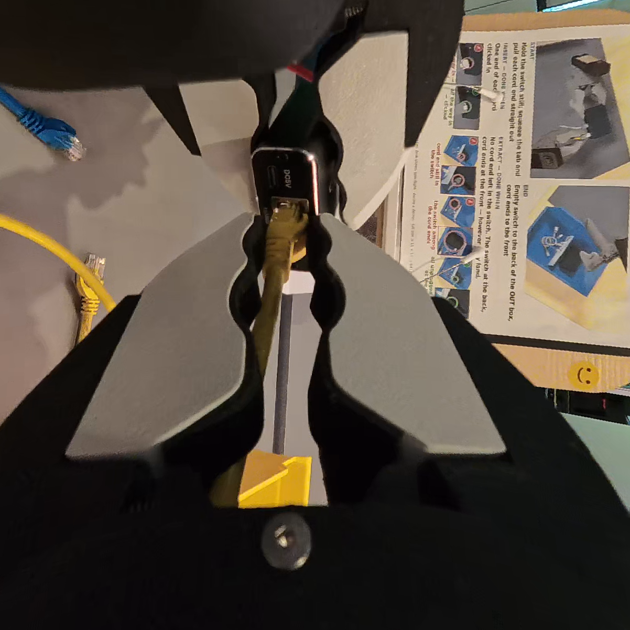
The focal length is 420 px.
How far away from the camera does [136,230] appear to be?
307 millimetres

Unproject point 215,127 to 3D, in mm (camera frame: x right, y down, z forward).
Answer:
(-34, -64, 133)

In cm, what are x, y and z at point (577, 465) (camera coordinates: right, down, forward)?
(3.8, 2.1, 6.8)

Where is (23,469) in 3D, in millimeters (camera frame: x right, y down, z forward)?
(-43, 22, 64)

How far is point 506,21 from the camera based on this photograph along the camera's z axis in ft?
1.198

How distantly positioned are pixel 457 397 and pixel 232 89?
106mm

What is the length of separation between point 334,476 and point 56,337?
0.650 feet

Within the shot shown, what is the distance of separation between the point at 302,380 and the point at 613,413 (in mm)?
5285

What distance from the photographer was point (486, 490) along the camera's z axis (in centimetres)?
6.5

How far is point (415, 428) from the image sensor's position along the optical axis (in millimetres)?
72

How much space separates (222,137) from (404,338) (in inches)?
3.81

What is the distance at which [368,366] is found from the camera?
3.19 inches

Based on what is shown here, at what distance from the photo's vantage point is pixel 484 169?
384 millimetres

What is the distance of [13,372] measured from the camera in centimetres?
25.0

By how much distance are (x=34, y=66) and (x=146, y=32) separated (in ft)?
0.043

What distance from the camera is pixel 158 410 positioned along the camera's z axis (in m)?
0.072

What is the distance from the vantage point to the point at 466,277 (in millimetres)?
397
